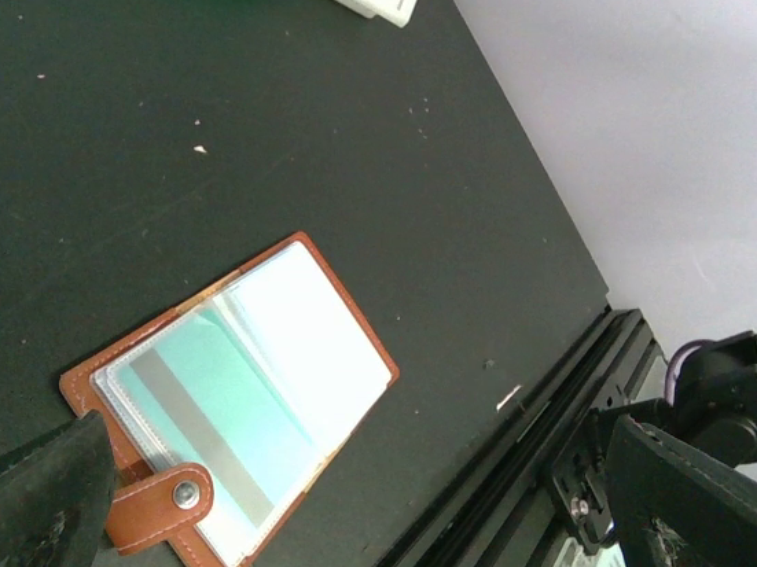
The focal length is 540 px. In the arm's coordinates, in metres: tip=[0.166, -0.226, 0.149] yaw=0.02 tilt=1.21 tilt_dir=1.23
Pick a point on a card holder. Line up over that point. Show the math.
Card holder: pixel (247, 383)
Going straight down, the gripper lands at: (74, 537)
Error right in the picture ≈ 0.053 m
Error up in the picture ≈ 0.069 m
Picture right, in the arm's axes = (cos(yaw), sin(yaw)) = (cos(0.02), sin(0.02)) = (1.000, 0.020)
Picture up, in the arm's axes = (-sin(yaw), cos(yaw)) = (-0.020, 1.000)
Move = error right × picture right + error up × picture up = 0.053 × (1.000, 0.020) + 0.069 × (-0.020, 1.000) = (0.052, 0.070) m
Goal = tip + move = (0.166, -0.226) + (0.052, 0.070) = (0.218, -0.156) m
Distance to move = √(0.052² + 0.070²) = 0.087 m
Lined up already (within 0.02 m)? 0.087 ≥ 0.02, so no
